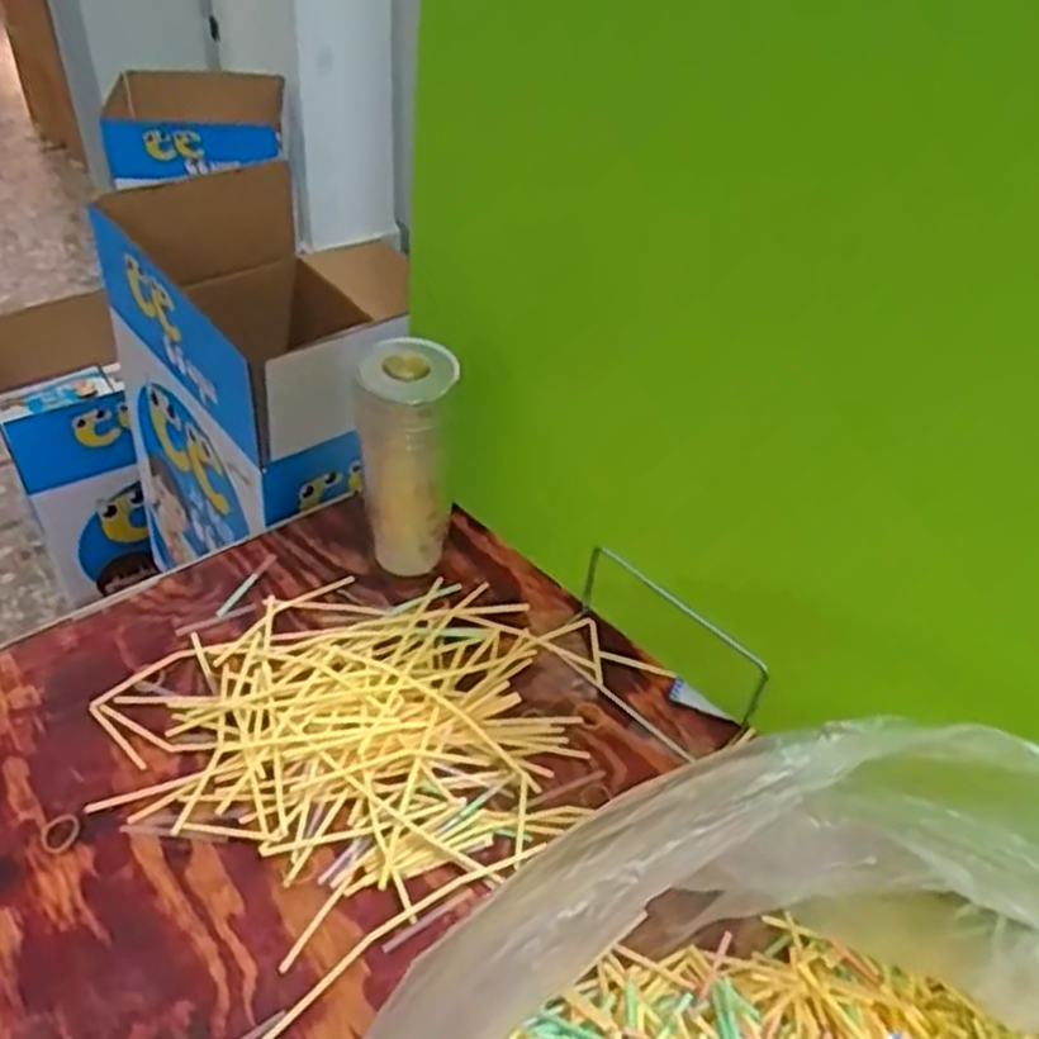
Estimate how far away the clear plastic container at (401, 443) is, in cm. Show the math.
Endpoints: (410, 336), (392, 574)
Actual span ≈ 16.8 cm
Apparent span = √((410 - 392)² + (574 - 336)²) = 239 px
Focal length ≈ 950 px
Distance from the camera = focal length × actual span / apparent span = 950 × 16.8 / 239 = 66.8 cm
